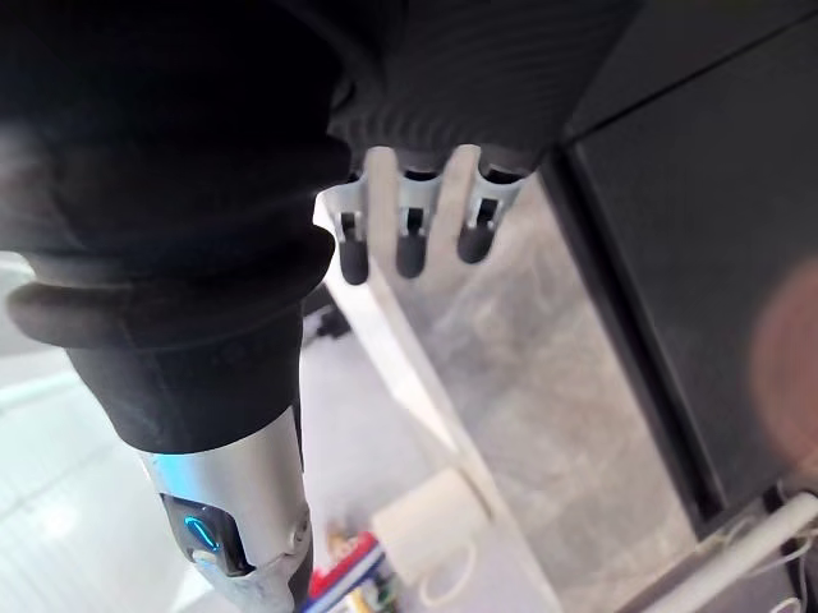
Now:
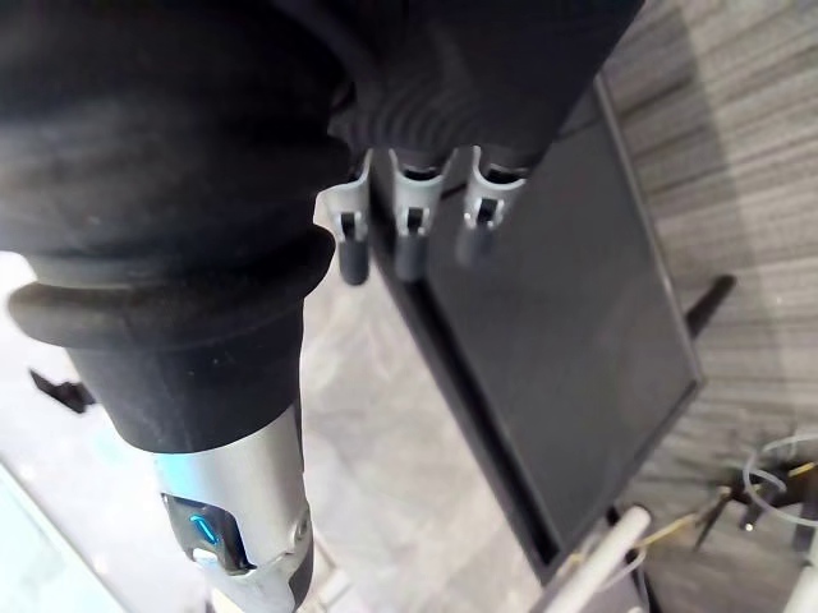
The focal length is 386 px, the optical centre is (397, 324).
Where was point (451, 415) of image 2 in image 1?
[613, 354]
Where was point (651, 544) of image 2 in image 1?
[816, 536]
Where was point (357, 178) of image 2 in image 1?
on the gripper
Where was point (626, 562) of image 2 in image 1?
[784, 551]
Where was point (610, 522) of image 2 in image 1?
[768, 507]
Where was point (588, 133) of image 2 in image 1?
[803, 31]
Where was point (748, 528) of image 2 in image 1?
out of view
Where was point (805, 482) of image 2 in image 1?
out of view
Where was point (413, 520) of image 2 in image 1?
[565, 451]
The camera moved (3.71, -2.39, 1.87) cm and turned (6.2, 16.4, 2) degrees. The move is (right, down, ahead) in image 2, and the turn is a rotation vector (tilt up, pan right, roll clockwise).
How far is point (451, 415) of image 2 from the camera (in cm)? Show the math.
Match in image 1: (613, 354)
Lens distortion: small
Without the rotation = (613, 354) rotated by (-6.2, -16.4, -2) degrees = (488, 386)
Disparity in x = 488 - 451 = 37 px
Pixels from centre = 488 - 397 = 91 px
Depth = (focal length * move right - pixels from centre * move ahead) / disparity = (386 * 3.71 - 91 * 1.87) / 37 = (1432.06 - 170.17) / 37 = 1261.89 / 37 = 34.1 cm
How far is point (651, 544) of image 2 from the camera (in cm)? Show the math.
Match in image 1: (816, 536)
Lens distortion: too large to triangulate
Depth by eye ~ 105.5 cm
